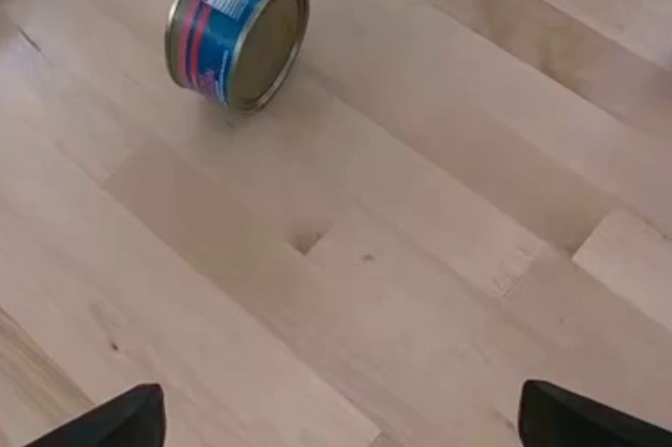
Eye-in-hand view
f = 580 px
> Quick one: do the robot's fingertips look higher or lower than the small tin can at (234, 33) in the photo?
lower
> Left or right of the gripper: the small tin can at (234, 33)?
left
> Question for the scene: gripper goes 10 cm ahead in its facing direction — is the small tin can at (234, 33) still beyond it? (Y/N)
Y
